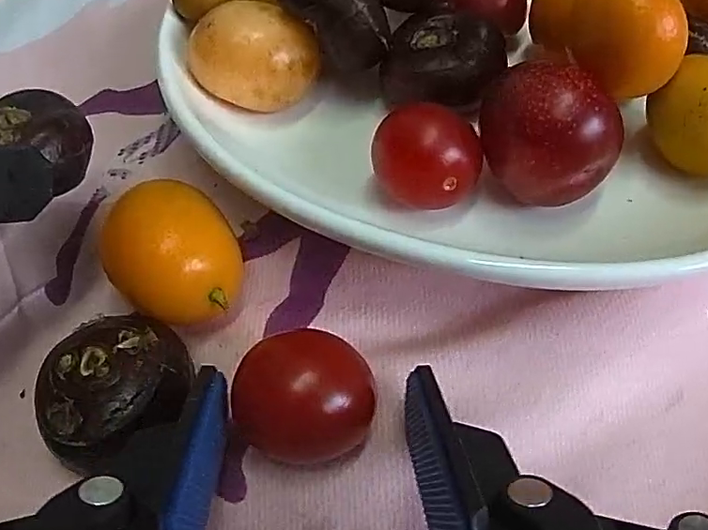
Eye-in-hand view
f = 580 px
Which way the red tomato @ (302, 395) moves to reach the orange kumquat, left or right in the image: left.
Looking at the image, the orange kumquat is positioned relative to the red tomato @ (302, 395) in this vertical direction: up.
